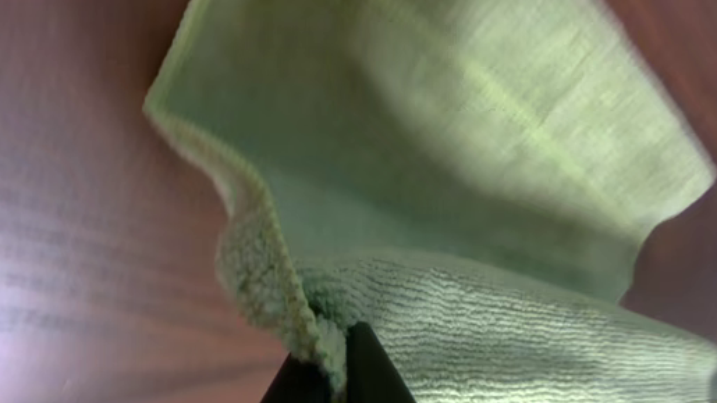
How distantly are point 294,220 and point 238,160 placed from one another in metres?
0.03

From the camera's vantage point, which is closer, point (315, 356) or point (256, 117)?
point (315, 356)

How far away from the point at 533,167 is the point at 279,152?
0.13 metres

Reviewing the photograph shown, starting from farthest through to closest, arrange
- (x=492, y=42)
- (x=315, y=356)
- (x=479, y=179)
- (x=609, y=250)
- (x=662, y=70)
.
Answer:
(x=609, y=250)
(x=662, y=70)
(x=479, y=179)
(x=492, y=42)
(x=315, y=356)

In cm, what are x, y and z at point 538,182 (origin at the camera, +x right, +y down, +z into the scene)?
(8.7, -0.9, 22.6)

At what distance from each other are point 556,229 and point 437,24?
0.456ft

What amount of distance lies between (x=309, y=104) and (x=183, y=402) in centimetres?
12.4

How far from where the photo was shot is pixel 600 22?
0.703 feet

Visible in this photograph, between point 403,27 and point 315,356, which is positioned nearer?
point 315,356

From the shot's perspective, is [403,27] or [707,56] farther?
[707,56]

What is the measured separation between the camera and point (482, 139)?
197 mm

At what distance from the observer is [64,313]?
5.49 inches

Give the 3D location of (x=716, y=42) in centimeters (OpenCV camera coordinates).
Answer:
(21.1, -9.4, 27.5)

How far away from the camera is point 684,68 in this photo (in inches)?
10.56

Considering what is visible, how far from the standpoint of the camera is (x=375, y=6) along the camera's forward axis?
0.500 feet

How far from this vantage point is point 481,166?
0.664ft

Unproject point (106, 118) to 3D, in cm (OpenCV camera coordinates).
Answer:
(-7.4, -2.4, 12.7)

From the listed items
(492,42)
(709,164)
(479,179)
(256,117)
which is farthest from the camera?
(709,164)

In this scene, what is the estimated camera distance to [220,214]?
0.15m

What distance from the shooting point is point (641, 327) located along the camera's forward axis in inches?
8.01

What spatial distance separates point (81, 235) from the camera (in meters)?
0.13

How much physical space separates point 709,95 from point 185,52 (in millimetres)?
316

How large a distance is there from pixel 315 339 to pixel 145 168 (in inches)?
3.45
